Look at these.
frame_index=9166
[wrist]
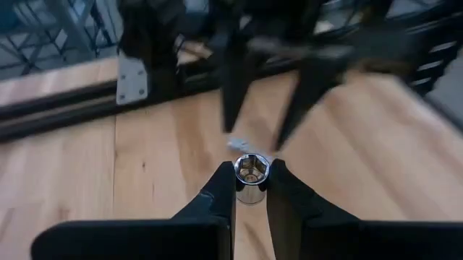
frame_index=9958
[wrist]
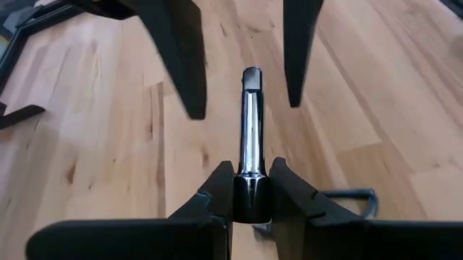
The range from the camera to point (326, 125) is 9 inches.
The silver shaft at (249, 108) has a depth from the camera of 4 inches.
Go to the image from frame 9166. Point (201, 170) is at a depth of 12 inches.
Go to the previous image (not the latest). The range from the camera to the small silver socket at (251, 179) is 4 inches.
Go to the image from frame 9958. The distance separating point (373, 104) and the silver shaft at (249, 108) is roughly 7 inches.
